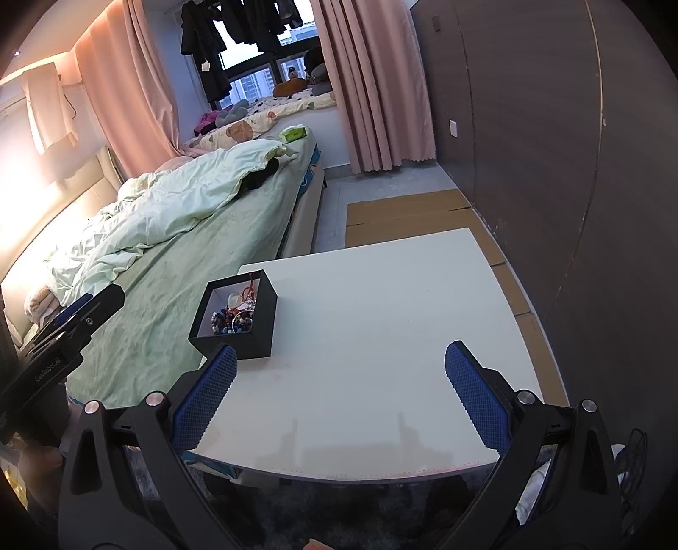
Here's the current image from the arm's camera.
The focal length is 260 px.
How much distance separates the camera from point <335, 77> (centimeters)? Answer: 128.3
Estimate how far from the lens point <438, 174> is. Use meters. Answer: 1.597
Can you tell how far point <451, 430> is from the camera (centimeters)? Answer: 20.8
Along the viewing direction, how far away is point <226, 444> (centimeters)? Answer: 24.1
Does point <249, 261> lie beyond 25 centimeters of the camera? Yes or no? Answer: Yes.
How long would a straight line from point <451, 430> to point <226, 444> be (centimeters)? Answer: 25.5
